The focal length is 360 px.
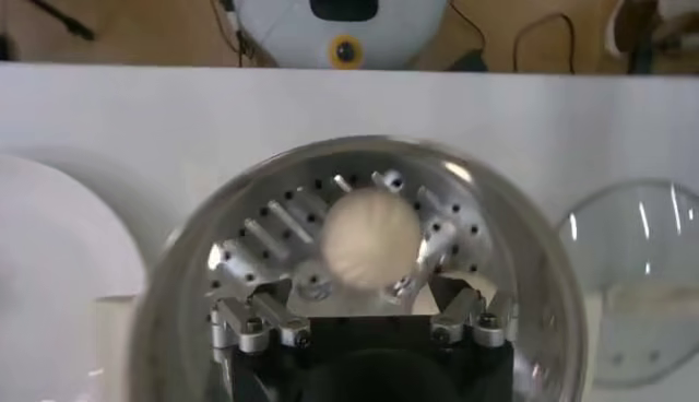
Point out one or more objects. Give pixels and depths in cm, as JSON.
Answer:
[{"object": "baozi", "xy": [371, 239], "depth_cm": 24.8}]

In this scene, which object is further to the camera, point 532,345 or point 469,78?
point 469,78

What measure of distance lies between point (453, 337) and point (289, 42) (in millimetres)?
907

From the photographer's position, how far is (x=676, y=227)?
0.492 m

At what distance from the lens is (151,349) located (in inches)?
9.15

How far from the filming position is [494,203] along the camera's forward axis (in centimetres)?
26.8

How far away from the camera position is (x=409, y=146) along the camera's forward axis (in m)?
0.219

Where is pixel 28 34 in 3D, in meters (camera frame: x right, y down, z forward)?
(-0.942, -0.504, 1.043)

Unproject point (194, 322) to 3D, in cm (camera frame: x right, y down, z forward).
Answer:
(-12.5, 9.2, 28.5)

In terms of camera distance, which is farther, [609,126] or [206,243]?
[609,126]

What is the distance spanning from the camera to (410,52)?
3.170 ft

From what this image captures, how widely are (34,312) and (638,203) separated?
2.516 ft

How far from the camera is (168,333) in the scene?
0.256m

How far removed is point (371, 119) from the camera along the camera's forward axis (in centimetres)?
43.2

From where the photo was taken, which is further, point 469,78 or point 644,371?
point 644,371

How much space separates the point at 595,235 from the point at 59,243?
662mm

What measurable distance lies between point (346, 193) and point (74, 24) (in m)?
1.241

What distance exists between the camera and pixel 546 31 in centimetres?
122.6
